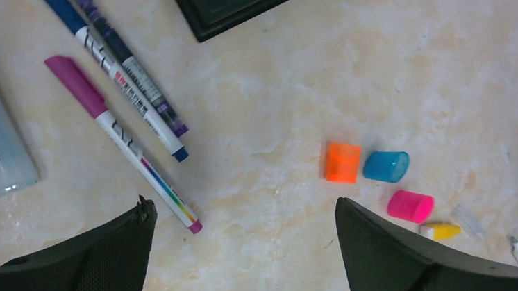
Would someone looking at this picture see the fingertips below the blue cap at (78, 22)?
yes

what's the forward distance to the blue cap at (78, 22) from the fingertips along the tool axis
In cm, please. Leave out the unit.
9.9

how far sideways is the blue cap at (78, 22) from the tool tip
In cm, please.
left 10.2

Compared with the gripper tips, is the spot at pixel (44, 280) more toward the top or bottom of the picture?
bottom

